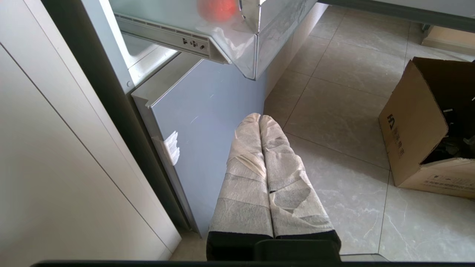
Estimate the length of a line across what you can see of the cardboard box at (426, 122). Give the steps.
Real span ≈ 66.4 cm
Endpoints: (426, 58), (426, 191)
Apparent span = 191 - 58 = 133 px
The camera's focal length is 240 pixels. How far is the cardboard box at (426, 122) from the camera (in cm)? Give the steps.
Distance from the camera = focal length · real span / apparent span = 240 · 66.4 / 133 = 119.8 cm
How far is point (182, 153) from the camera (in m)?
0.60
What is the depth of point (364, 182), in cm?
122.9
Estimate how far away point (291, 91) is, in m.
1.68
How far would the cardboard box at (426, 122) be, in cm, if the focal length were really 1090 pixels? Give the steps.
Distance from the camera = focal length · real span / apparent span = 1090 · 66.4 / 133 = 544.2 cm
